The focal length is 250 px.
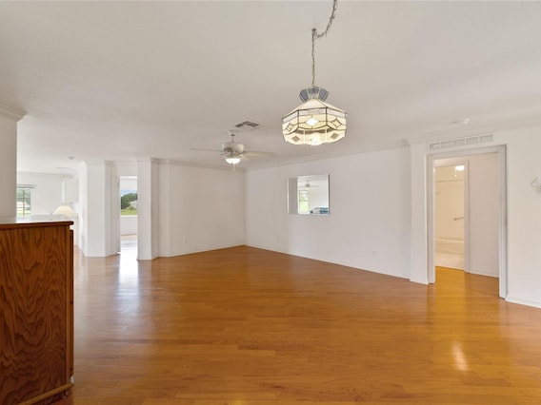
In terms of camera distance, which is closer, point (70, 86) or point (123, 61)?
point (123, 61)

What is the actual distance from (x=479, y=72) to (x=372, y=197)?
318 centimetres

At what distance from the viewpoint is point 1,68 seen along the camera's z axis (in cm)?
204

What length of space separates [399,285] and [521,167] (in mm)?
2440

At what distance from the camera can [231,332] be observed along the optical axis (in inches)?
106

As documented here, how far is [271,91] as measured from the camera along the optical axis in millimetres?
2475

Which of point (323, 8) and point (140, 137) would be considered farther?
point (140, 137)

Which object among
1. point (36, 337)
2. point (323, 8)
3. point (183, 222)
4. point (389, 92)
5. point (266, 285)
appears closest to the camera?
point (323, 8)

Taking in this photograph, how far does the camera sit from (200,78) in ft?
7.31

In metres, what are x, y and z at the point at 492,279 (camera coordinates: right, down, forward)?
(4.04, 1.41, 4.48)

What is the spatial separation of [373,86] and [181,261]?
5.47 metres

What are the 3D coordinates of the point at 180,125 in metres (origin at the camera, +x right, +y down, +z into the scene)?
(-1.31, -1.12, 3.64)

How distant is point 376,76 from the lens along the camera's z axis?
2.17 m

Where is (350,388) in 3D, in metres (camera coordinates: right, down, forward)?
(0.61, 1.40, 1.87)

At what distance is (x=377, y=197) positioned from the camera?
503cm

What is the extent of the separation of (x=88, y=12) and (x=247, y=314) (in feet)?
10.3

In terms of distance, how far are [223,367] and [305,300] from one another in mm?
1695

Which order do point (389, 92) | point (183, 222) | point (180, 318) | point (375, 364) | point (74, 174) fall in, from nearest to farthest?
1. point (375, 364)
2. point (389, 92)
3. point (180, 318)
4. point (183, 222)
5. point (74, 174)

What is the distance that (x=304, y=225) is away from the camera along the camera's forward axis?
21.5 ft

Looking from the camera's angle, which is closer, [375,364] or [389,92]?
[375,364]

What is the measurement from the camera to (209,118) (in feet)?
10.8

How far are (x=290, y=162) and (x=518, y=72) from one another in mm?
4917

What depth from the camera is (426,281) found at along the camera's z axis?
426 centimetres
